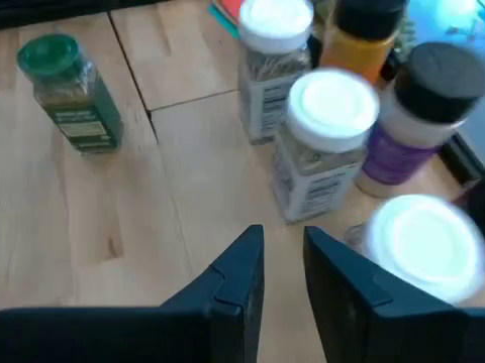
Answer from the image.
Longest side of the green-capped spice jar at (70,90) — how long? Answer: Around 0.107 m, longest side.
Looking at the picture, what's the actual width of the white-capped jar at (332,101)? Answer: That'd be about 0.051 m.
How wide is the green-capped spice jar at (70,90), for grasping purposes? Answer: That'd be about 0.050 m.
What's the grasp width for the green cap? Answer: 0.046 m
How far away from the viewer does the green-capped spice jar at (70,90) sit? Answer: 0.250 m, roughly.
